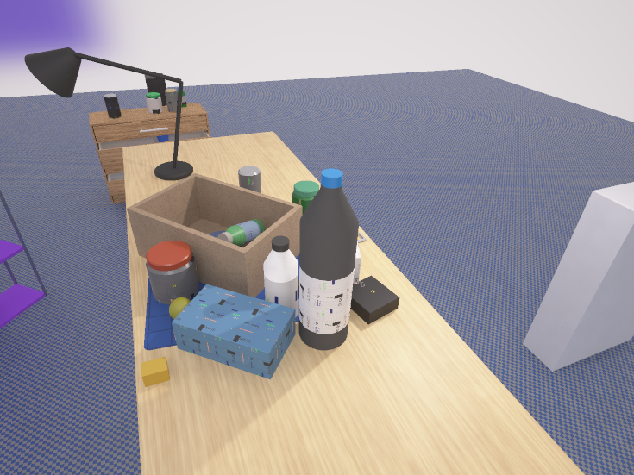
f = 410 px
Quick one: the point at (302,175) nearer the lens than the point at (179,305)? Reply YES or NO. NO.
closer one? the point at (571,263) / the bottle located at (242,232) bottle located at (242,232)
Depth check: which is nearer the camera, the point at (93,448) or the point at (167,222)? point at (167,222)
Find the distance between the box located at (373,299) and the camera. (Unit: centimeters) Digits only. 76.7
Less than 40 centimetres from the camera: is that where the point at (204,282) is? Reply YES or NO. NO.
